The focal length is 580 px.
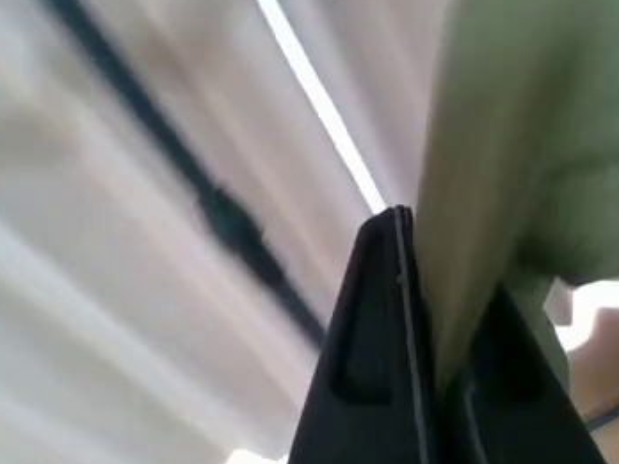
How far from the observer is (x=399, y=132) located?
56.8 centimetres

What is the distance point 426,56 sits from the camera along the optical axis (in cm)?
52.1

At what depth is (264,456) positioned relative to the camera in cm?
98.2

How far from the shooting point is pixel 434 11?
1.627ft
